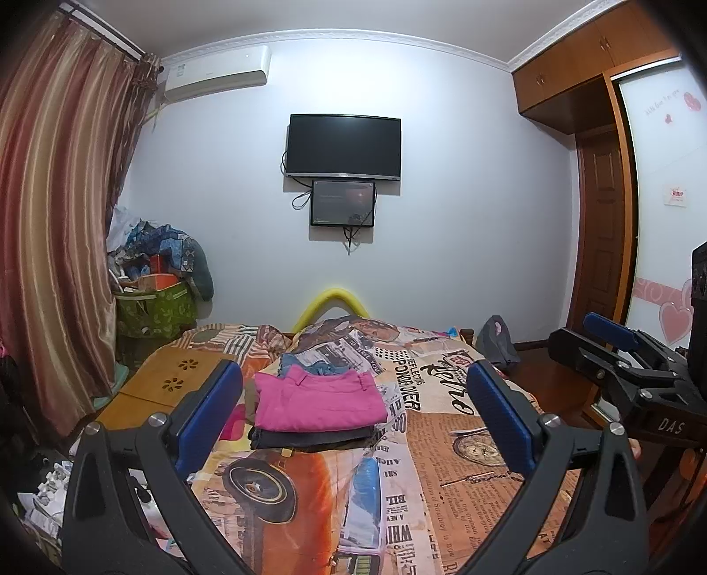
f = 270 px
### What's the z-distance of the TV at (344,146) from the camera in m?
1.56

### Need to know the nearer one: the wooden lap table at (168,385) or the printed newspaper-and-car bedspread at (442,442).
printed newspaper-and-car bedspread

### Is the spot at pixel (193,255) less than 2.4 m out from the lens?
Yes

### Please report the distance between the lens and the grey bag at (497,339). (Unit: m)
1.73

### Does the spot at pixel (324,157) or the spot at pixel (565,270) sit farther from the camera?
spot at pixel (565,270)

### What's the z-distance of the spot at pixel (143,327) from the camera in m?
1.28

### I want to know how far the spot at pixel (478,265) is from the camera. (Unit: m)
1.87

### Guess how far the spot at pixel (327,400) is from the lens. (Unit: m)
0.53

